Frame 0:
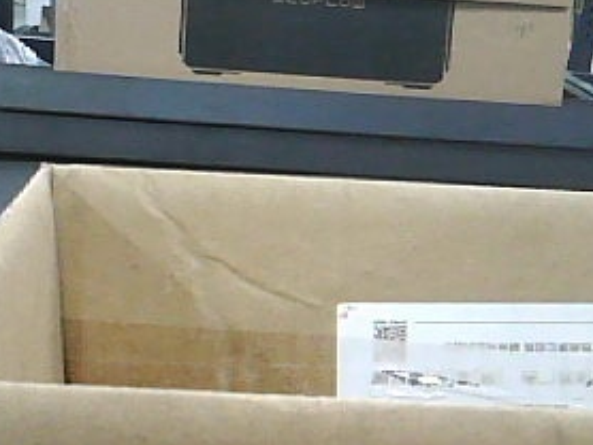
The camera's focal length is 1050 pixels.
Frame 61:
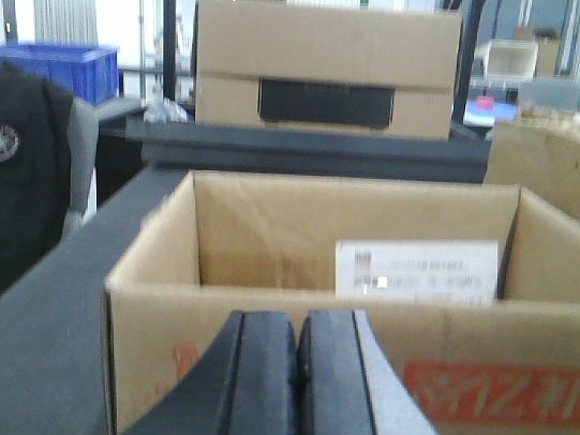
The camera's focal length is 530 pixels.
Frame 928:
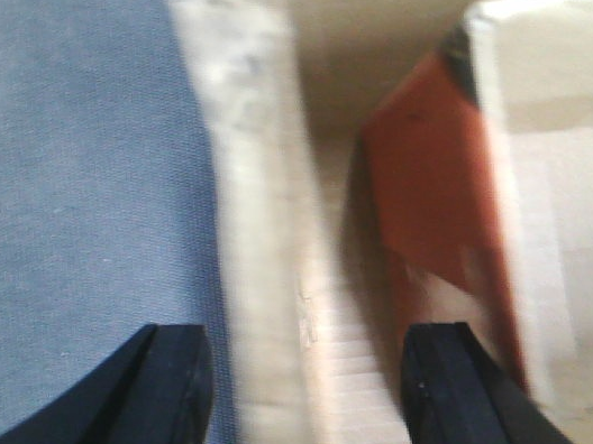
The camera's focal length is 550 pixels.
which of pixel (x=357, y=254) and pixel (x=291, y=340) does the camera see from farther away pixel (x=357, y=254)
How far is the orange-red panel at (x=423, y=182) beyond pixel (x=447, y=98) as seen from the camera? 37 millimetres
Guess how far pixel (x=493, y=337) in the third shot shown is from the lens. 119 millimetres
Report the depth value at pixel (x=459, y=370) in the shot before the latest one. 220 millimetres
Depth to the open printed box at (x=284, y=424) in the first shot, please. 208 millimetres
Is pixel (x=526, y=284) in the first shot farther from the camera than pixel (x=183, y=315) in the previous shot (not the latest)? yes
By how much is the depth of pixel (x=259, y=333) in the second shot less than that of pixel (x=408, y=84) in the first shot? 875 millimetres
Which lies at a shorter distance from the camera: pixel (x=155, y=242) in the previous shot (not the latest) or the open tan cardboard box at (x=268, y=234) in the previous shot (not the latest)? pixel (x=155, y=242) in the previous shot (not the latest)
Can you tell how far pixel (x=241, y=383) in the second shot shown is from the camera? 80 millimetres
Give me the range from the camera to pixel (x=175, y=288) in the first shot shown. 372 millimetres
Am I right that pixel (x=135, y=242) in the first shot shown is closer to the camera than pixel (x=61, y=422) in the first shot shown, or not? no
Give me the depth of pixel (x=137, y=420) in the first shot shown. 203 millimetres
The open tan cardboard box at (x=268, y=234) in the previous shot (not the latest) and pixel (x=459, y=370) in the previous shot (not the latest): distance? 182 millimetres
